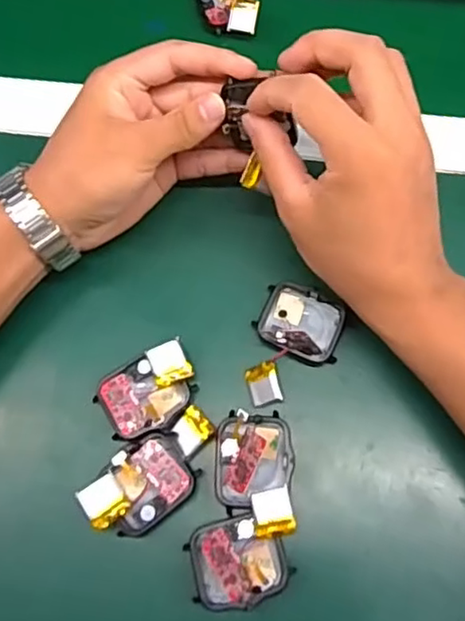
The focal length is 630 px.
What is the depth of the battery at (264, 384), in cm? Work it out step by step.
Edge pixels: (258, 363), (270, 405)
Physical size ≈ 2.3 cm
Size in the image = √((270 - 258)² + (405 - 363)²) = 44 px
Distance from the camera = focal length · physical size / size in the image = 630 · 2.3 / 44 = 32.9 cm
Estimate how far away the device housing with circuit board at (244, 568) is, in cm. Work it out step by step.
Edge pixels: (190, 563), (288, 563)
Physical size ≈ 4.7 cm
Size in the image = 288 - 190 = 98 px
Distance from the camera = focal length · physical size / size in the image = 630 · 4.7 / 98 = 30.2 cm
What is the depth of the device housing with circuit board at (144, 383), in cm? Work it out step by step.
Edge pixels: (106, 416), (193, 370)
Physical size ≈ 5.2 cm
Size in the image = √((193 - 106)² + (416 - 370)²) = 98 px
Distance from the camera = focal length · physical size / size in the image = 630 · 5.2 / 98 = 33.4 cm
